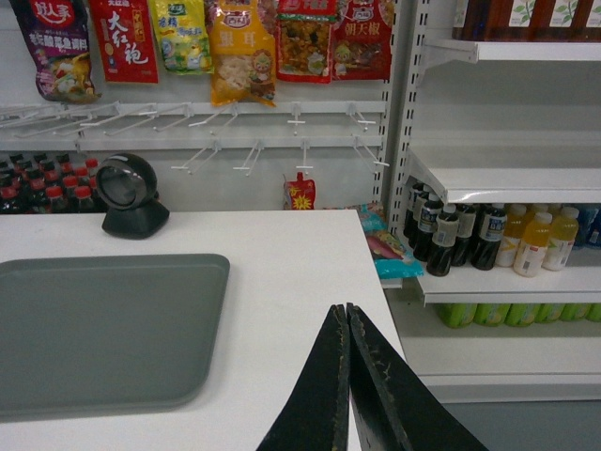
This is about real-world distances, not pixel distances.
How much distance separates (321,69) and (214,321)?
76.7 centimetres

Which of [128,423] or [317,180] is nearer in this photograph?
[128,423]

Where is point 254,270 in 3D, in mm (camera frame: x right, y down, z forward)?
(-80, 56, 560)

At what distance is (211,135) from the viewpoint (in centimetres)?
108.5

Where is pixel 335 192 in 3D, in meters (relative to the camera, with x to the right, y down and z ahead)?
(0.088, -0.127, 1.197)

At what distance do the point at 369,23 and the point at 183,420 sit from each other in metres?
0.932

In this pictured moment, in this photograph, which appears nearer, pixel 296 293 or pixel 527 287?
pixel 296 293

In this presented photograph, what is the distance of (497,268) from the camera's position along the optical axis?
108.4cm

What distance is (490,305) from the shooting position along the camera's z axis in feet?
3.770

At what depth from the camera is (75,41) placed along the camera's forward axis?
0.906 meters

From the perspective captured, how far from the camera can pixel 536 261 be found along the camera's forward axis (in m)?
1.026

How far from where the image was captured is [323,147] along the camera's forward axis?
1124 millimetres

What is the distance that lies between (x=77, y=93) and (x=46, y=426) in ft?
2.892

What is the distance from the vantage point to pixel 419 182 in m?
1.134

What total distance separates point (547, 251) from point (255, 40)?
3.126 feet

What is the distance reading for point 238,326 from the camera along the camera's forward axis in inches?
18.06

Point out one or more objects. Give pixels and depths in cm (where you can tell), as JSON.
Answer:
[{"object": "white shelf", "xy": [512, 179]}, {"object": "checkout", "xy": [283, 283], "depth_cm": 53.6}, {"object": "silver tray", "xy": [104, 329]}]

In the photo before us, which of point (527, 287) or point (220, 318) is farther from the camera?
point (527, 287)
